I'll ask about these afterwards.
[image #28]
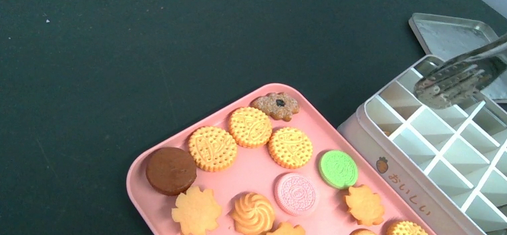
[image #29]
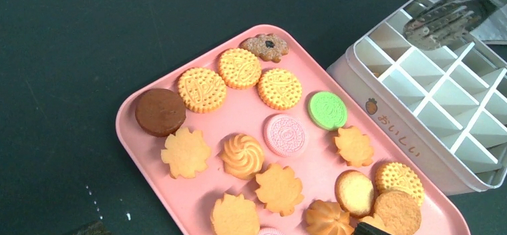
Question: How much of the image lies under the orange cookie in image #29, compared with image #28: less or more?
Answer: more

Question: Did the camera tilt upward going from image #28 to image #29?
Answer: no

